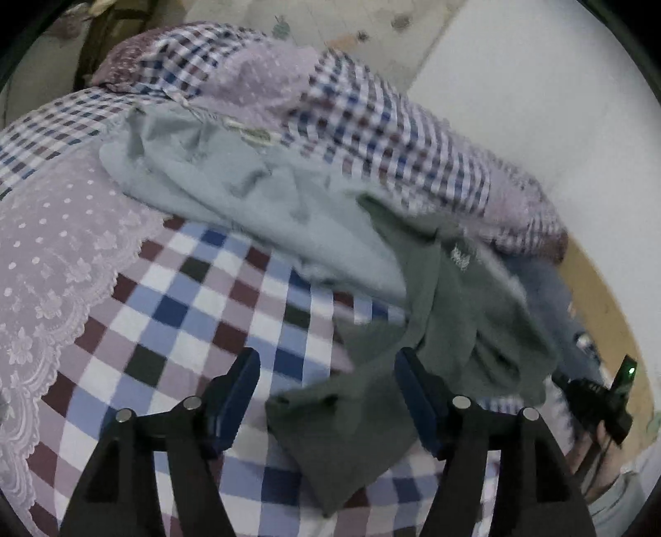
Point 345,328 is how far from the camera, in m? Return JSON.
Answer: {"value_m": 0.245}
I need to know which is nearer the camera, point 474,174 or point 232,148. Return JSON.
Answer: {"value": "point 232,148"}
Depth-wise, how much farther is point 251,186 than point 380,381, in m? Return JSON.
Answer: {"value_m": 0.073}
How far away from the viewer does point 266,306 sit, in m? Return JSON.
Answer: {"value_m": 0.215}
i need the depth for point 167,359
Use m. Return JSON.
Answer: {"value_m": 0.138}
